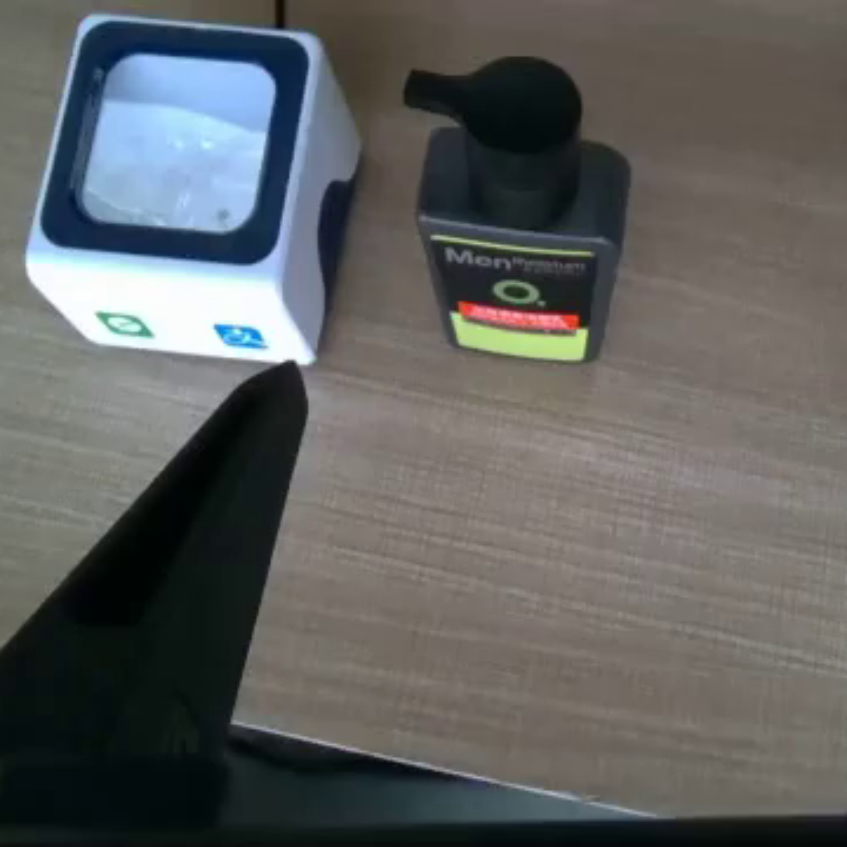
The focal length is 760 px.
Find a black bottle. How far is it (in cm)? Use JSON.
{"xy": [525, 187], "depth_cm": 20.7}
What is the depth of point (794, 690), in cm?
28.4
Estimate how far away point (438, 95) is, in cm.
19.6
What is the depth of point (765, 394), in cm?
31.7
